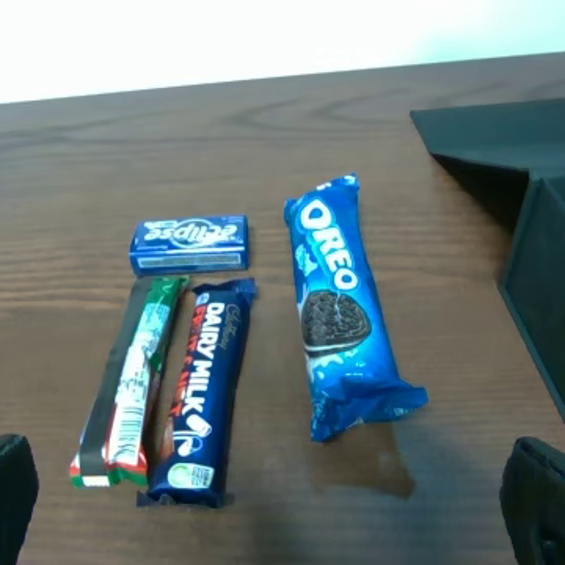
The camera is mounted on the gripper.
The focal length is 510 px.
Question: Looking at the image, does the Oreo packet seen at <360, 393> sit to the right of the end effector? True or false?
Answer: True.

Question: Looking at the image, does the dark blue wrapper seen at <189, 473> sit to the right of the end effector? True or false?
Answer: False.

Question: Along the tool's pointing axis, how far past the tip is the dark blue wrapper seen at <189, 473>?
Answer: 9.5 centimeters.

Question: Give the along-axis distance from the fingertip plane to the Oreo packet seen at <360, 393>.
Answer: 11.4 centimeters.

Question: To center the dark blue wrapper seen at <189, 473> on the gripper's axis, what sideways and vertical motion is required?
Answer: 3.3 centimeters to the left, then 10.2 centimeters down.

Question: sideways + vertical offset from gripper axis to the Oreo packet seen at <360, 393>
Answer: 4.3 centimeters to the right, then 7.3 centimeters down.

